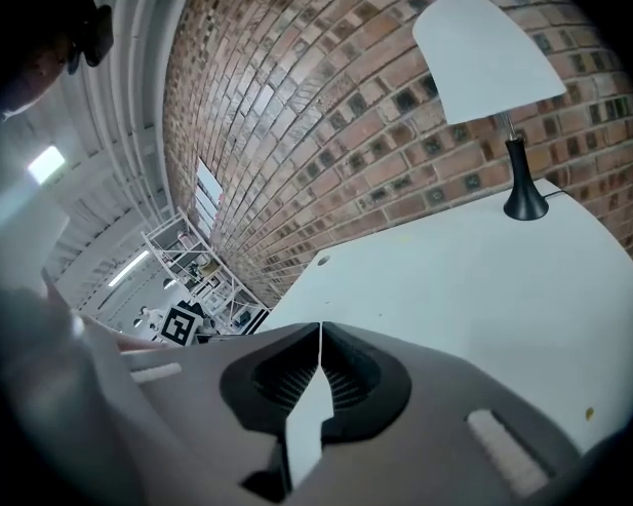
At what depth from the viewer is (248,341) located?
67 mm

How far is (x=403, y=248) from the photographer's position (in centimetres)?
34.1

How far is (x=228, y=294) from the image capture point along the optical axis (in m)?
2.070

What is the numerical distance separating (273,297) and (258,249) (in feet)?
2.611

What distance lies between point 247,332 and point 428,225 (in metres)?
2.417

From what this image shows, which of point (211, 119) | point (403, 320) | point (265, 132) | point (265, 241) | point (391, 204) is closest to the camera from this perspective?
point (403, 320)

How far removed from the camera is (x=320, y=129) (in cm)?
37.2

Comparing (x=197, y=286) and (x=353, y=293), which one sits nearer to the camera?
(x=353, y=293)

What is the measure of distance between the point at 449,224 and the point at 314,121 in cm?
45.0

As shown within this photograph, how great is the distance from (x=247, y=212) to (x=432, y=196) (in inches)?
34.96

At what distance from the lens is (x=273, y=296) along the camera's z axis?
5.456 ft

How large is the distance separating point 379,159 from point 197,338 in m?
0.548

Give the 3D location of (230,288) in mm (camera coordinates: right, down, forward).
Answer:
(-1297, 546, 2153)

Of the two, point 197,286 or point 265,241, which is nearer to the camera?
point 265,241

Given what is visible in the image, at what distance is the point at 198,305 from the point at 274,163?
1.845 meters

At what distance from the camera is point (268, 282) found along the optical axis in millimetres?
1451

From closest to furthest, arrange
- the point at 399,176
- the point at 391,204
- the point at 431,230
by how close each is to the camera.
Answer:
the point at 431,230, the point at 399,176, the point at 391,204

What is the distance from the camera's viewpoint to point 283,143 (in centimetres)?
45.7

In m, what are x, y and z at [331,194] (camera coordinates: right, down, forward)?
(0.052, -0.198, 0.501)

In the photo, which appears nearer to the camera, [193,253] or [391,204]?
[391,204]

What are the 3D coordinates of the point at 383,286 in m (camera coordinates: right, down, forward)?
(0.133, 0.069, 0.293)

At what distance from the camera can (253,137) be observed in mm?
495

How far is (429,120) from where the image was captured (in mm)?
228
